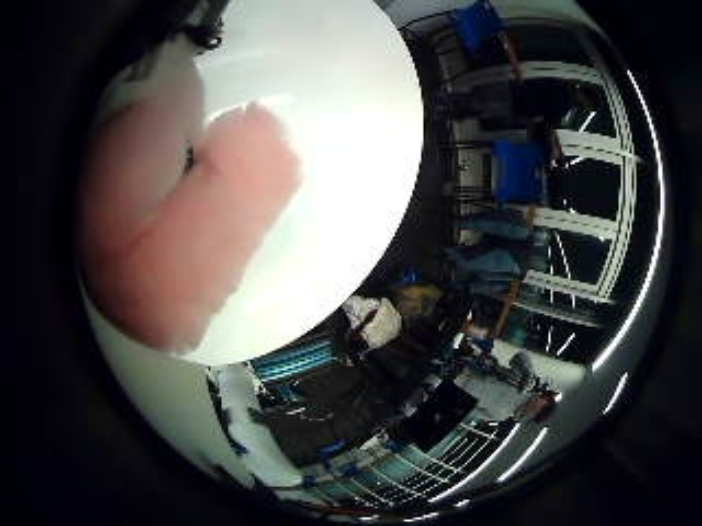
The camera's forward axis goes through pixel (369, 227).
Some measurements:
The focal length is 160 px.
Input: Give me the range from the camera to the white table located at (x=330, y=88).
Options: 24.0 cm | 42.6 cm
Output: 24.0 cm
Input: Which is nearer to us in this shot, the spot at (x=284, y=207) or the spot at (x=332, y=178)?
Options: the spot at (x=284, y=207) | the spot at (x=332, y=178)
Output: the spot at (x=284, y=207)
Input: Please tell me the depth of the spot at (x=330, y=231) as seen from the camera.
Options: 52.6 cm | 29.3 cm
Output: 29.3 cm
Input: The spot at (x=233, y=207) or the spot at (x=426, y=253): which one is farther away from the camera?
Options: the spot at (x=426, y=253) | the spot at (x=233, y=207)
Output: the spot at (x=426, y=253)
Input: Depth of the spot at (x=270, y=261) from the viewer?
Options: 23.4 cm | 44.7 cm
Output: 23.4 cm
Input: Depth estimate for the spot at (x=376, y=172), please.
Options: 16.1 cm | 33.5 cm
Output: 33.5 cm
